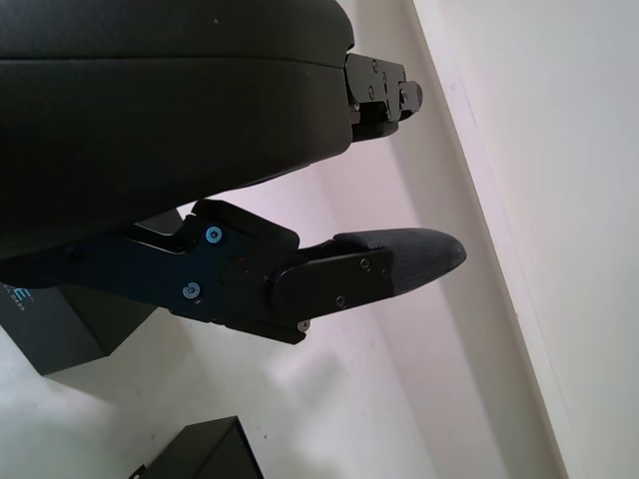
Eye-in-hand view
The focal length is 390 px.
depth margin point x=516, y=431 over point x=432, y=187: 6.9cm
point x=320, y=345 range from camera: 38.5cm
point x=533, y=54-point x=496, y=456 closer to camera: point x=533, y=54
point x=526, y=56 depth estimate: 39.0cm
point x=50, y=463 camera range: 16.3cm
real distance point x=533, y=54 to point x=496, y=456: 50.2cm
